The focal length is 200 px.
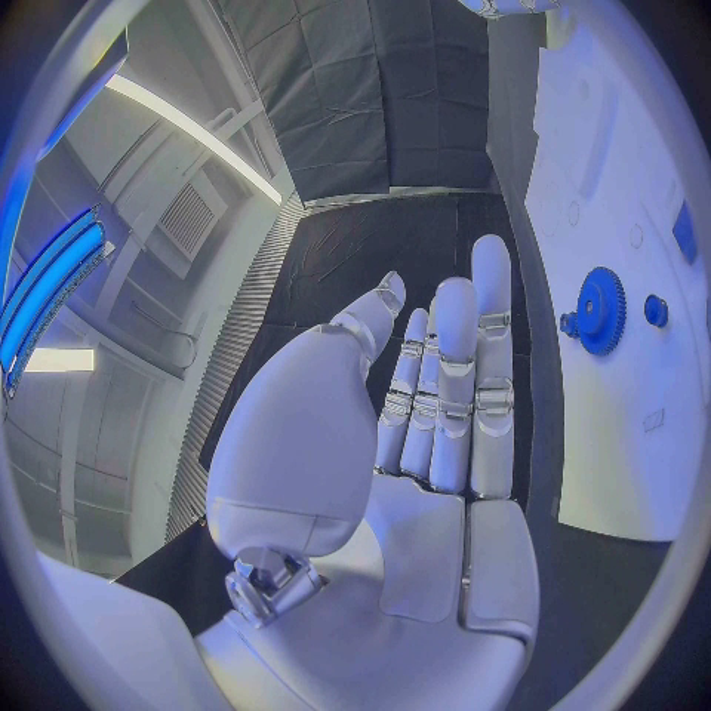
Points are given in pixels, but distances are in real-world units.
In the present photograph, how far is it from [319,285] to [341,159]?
2.203 ft

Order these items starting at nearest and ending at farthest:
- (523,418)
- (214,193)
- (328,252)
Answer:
(523,418) < (328,252) < (214,193)

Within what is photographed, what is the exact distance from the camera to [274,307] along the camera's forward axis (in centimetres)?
109.3

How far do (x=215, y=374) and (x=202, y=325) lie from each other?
1.601ft

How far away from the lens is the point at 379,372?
0.754 meters

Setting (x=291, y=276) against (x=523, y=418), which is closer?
(x=523, y=418)

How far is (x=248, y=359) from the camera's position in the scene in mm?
1022

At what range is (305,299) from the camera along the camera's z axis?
1.016 meters

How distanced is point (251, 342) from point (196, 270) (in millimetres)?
1182

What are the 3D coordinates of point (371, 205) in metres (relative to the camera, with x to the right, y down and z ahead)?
(0.072, -0.778, 1.140)

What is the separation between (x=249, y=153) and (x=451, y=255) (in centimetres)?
258.1

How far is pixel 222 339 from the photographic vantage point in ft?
3.907

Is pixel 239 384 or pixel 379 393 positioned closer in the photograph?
pixel 379 393

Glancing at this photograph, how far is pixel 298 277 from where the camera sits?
1.110 metres

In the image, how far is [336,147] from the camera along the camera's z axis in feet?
3.081

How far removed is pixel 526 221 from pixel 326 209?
53.37 inches

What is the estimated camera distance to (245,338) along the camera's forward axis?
1.100 metres

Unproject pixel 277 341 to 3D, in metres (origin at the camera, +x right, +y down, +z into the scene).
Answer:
(-0.426, -0.065, 0.986)

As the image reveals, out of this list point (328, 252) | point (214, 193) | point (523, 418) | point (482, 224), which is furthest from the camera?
point (214, 193)

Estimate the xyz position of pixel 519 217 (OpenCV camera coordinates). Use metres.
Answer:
(0.298, -0.210, 0.270)

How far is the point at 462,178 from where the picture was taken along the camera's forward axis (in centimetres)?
90.6

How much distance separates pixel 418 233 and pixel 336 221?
56.0 centimetres

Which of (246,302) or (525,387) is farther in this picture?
(246,302)
